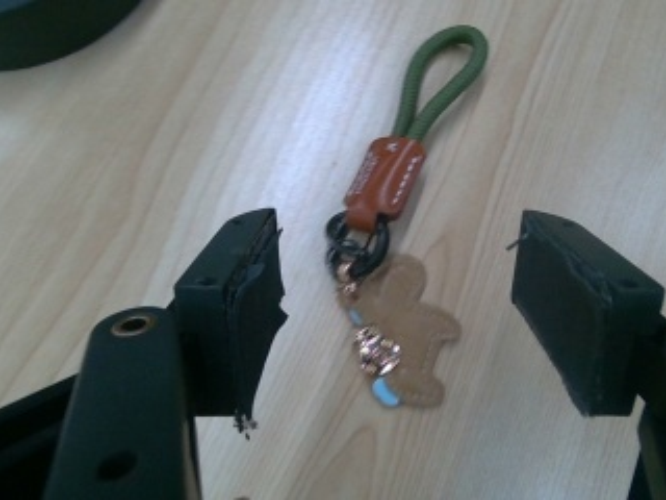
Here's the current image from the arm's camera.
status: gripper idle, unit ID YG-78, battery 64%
<question>Distance from camera to the gingerbread-man charm at 413,338: does it exceed 30 centimetres? (Y/N)</question>
<answer>N</answer>
<question>Say the depth of the point at 569,38. Answer in cm. Tell me briefly.</question>
<answer>20.0 centimetres from the camera.</answer>
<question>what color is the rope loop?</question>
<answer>The rope loop is green.</answer>
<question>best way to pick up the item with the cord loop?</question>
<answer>Grip the leather sleeve and lift gently.</answer>
<question>How much distance lies between the keychain at 383,180 and the gingerbread-man charm at 413,338, point to point in cm? Tell me briefly.</question>
<answer>Somewhere around 6.2 centimetres.</answer>
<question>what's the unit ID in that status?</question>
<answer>YG-78</answer>
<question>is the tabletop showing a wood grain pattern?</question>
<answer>Yes, it has a light wood grain.</answer>
<question>Is the gap between the camera and the keychain at 383,180 smaller than 27 centimetres? (Y/N)</question>
<answer>Y</answer>
